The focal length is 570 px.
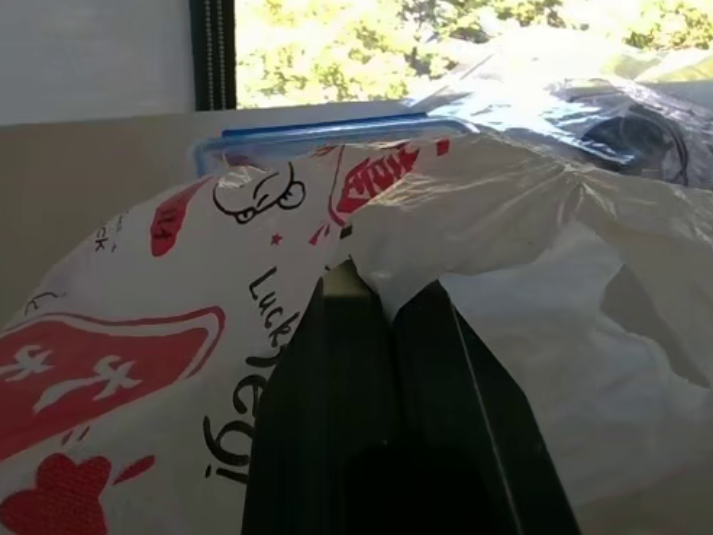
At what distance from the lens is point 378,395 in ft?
0.219

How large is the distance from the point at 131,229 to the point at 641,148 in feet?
1.495

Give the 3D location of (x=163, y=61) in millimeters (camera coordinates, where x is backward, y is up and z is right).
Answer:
(-702, 261, -244)

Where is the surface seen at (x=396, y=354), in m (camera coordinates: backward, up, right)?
(-0.071, -0.011, 0.005)

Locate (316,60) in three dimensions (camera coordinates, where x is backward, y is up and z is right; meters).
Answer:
(-1.285, 0.473, -0.089)

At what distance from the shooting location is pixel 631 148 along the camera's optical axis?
49.3cm

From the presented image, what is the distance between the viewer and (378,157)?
12.4cm

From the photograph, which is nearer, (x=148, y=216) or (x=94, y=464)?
(x=94, y=464)

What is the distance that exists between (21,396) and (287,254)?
0.075 meters

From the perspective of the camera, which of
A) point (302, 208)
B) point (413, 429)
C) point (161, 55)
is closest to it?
point (413, 429)

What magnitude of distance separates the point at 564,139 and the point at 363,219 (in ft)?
1.531

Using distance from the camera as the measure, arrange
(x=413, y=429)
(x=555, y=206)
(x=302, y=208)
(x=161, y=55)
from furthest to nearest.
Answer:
1. (x=161, y=55)
2. (x=302, y=208)
3. (x=555, y=206)
4. (x=413, y=429)

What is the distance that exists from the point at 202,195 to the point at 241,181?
0.013m

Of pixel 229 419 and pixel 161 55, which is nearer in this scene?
pixel 229 419

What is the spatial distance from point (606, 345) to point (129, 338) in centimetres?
10.8

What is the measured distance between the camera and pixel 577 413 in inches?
4.19

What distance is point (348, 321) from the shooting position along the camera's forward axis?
7.4 centimetres

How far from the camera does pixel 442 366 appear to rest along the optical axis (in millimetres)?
69

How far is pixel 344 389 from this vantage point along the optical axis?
6.7 centimetres

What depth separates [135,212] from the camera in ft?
0.552

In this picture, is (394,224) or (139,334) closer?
(394,224)

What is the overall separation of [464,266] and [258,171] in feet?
0.269

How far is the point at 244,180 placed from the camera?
6.01 inches
